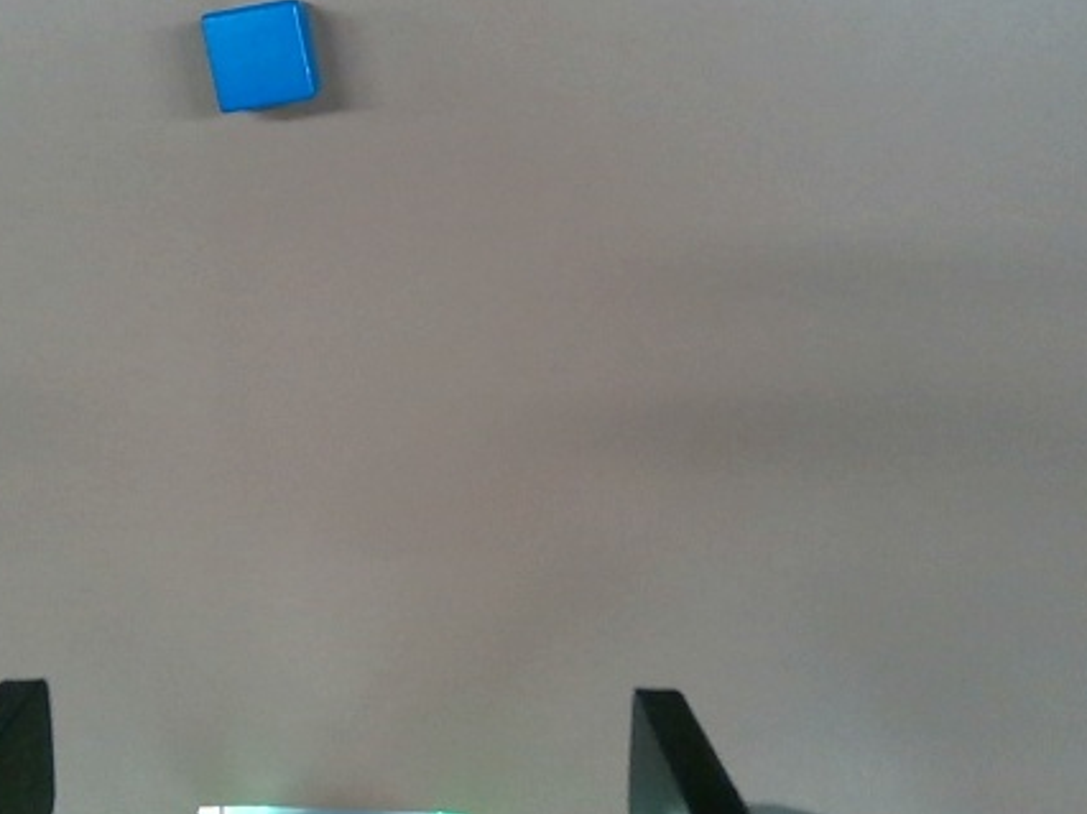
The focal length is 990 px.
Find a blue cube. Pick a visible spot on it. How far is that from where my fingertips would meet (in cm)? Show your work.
Where the fingertips would meet: at (352, 710), depth ≈ 16.4 cm
Blue cube: at (261, 59), depth ≈ 50.2 cm
Forward = object depth - fingertip depth = 50.2 - 16.4 = 33.8 cm
Right of the fingertips ≈ -6.9 cm
Down from the fingertips ≈ -20.8 cm
Straight-line distance = √(forward² + right² + down²) = √(33.8² + (-6.9)² + (-20.8)²) = 40.3 cm
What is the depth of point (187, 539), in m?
0.640
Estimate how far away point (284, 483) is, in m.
0.628
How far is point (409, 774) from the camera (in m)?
0.703
